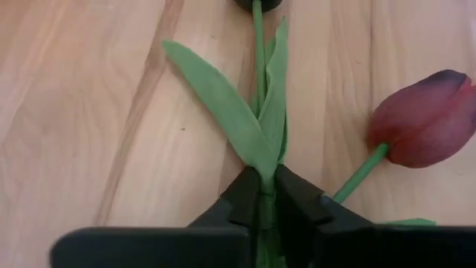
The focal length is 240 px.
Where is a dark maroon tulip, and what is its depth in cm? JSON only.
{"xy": [424, 118], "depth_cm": 9.5}
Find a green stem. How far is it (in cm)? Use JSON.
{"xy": [377, 156], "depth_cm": 11.0}
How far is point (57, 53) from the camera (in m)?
0.11
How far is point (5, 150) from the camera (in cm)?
9.6
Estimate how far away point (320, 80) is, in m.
0.12
